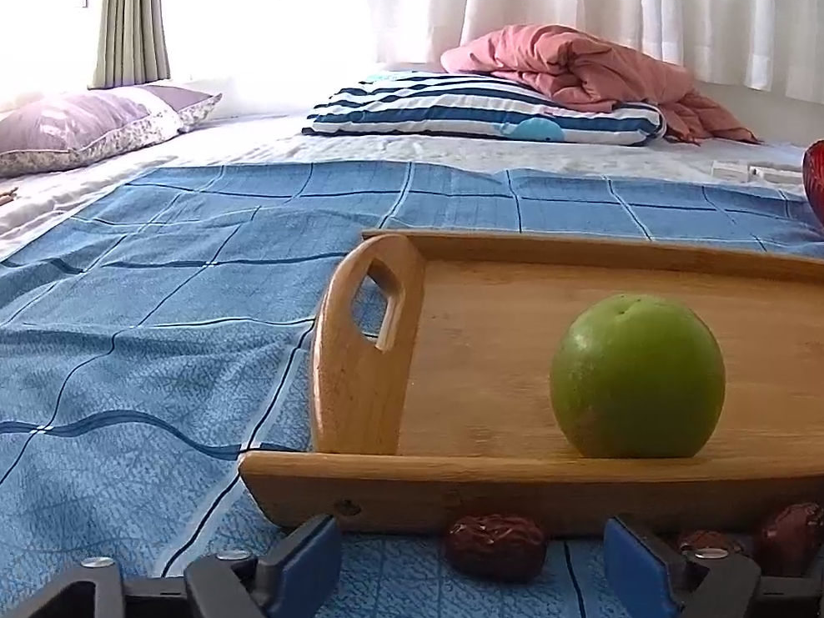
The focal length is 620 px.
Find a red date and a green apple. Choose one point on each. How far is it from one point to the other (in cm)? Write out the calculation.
Red date: at (495, 546), depth ≈ 16.2 cm
Green apple: at (637, 376), depth ≈ 18.0 cm
Gap in the image plane ≈ 6.2 cm
Depth gap = 18.0 - 16.2 = 1.8 cm
Distance = √(gap in the image plane² + depth gap²) = √(6.2² + 1.8²) = 6.5 cm
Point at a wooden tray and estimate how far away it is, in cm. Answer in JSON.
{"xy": [798, 340], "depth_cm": 31.1}
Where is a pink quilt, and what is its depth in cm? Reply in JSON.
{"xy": [590, 69], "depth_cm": 109.4}
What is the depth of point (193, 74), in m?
1.514
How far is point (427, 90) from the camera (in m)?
1.153
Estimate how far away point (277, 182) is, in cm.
57.8
